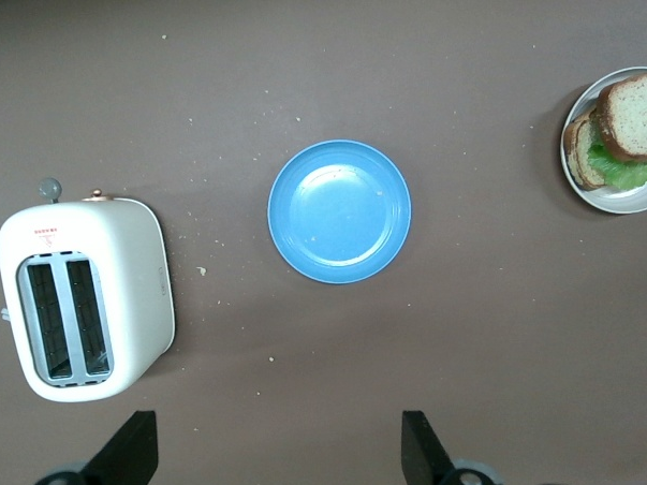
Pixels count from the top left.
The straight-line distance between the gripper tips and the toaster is 0.385 m.
